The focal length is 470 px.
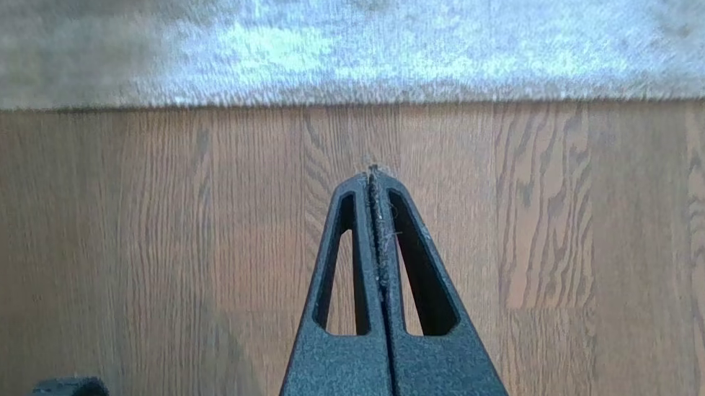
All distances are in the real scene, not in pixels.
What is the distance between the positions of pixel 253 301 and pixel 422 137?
0.30m

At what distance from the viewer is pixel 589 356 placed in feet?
1.94

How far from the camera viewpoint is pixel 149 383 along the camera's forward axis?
23.00 inches

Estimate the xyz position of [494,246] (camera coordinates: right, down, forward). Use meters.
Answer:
(0.180, 0.063, 0.599)

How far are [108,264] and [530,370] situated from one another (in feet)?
1.84

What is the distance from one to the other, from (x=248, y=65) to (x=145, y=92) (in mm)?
139

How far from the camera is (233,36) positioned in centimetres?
60.7

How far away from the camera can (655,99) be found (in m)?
0.62

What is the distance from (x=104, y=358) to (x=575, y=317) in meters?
0.61

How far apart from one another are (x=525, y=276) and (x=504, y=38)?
0.31 meters

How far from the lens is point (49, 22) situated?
1.976 ft

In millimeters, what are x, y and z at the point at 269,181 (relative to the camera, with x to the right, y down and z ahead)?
(-110, -21, 605)

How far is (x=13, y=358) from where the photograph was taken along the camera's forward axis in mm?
583

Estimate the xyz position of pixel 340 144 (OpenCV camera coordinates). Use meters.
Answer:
(-0.017, -0.069, 0.608)

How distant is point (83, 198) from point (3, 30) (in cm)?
24.9

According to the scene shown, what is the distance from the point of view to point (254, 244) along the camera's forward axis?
23.57 inches

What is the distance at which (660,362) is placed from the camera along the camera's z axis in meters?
0.60

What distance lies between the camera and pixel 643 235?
0.61 metres
